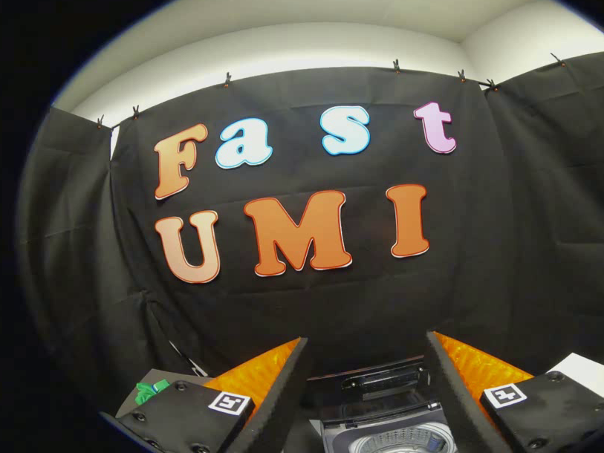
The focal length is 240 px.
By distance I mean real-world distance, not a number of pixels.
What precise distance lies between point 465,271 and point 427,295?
209mm

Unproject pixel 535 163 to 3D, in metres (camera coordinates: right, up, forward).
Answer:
(0.992, 0.368, 0.669)

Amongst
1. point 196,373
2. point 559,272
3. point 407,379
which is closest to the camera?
point 407,379

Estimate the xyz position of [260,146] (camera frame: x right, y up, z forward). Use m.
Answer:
(-0.181, 0.363, 0.924)

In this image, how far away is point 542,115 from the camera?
579 mm

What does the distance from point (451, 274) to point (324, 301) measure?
54.8 cm

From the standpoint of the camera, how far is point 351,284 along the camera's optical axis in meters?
0.900

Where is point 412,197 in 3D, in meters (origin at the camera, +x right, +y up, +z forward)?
(0.421, 0.137, 0.866)

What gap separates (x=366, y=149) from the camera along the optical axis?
2.892ft

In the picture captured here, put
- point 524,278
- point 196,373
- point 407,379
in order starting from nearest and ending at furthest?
point 407,379, point 524,278, point 196,373

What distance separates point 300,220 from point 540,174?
1.078m

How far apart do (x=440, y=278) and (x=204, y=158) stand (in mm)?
1147

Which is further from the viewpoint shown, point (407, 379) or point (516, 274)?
point (516, 274)

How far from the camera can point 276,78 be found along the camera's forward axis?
921 mm

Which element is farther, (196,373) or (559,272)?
(196,373)

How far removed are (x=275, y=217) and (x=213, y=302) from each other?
0.520 meters

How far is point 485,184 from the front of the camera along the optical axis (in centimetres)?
82.7

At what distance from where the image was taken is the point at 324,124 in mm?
897

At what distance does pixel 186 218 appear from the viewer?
0.954 metres

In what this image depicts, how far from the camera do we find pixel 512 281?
0.801 m

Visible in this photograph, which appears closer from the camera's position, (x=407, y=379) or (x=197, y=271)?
(x=407, y=379)

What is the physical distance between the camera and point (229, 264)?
95.0cm

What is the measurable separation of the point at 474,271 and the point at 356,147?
786mm
